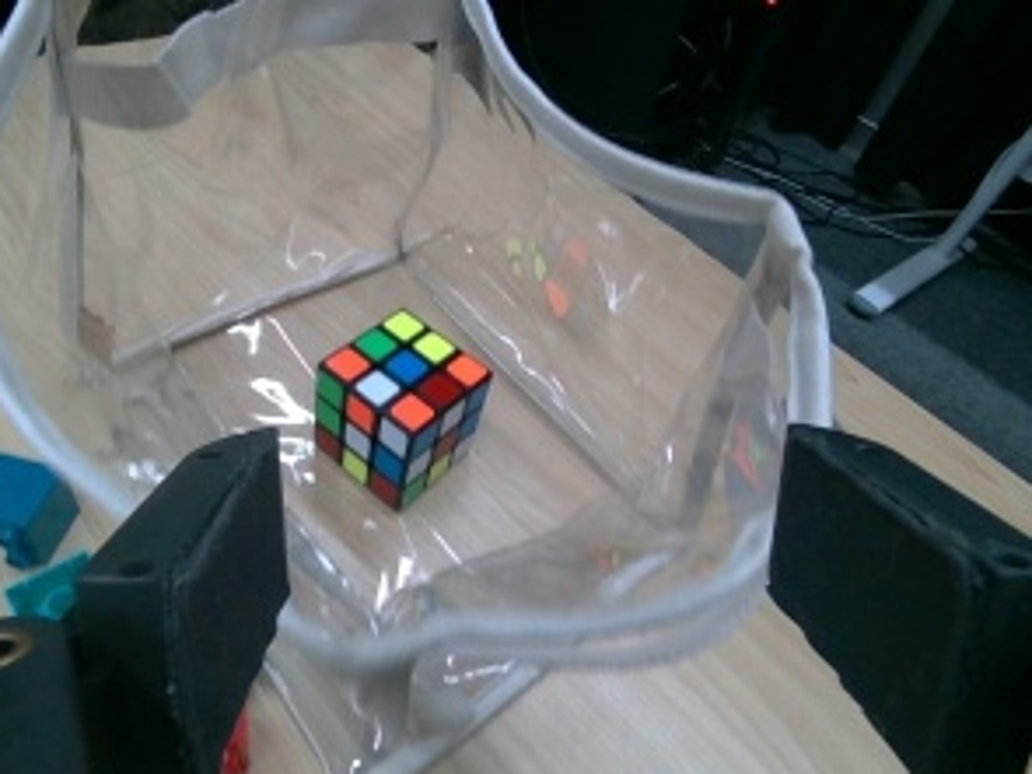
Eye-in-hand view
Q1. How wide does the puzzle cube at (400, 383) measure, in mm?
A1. 76

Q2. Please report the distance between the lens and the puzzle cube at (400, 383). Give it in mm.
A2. 326

